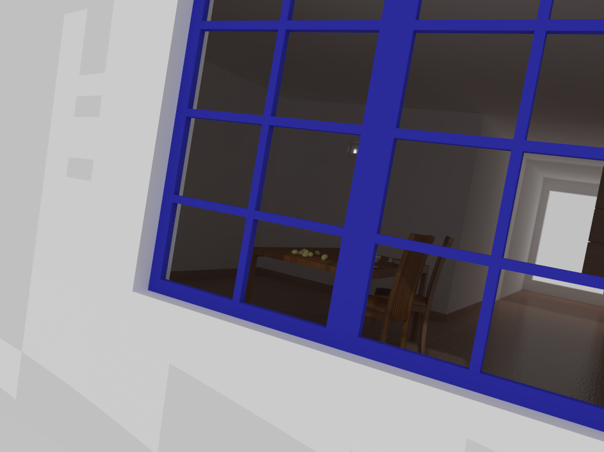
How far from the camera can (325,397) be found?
5.80ft

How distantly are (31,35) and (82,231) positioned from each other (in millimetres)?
947

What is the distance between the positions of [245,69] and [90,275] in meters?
4.59

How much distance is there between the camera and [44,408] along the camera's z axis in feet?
7.85

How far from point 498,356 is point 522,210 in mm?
5772

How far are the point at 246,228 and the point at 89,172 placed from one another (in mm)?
758

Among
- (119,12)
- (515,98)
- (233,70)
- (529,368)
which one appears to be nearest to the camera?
(119,12)

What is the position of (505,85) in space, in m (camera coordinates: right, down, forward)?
(1.86, -1.28, 5.23)

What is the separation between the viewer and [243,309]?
2025 mm

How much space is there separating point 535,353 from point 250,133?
13.8 feet

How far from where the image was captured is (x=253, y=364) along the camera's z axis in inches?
74.8

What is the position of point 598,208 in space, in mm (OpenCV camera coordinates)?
(2967, -179, 5728)

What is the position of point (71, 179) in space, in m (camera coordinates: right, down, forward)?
(-0.96, -0.19, 2.36)

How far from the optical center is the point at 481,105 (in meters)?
6.21

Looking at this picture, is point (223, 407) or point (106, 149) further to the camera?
point (106, 149)

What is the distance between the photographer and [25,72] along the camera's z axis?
253 cm

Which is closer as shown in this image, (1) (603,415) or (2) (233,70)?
(1) (603,415)

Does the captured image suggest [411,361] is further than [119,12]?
No

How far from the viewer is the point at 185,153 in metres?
2.22

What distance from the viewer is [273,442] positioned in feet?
6.08

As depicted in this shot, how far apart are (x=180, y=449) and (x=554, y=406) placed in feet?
4.15

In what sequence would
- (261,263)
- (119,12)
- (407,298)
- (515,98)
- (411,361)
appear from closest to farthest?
1. (411,361)
2. (119,12)
3. (407,298)
4. (515,98)
5. (261,263)

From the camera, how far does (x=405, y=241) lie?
1.75m
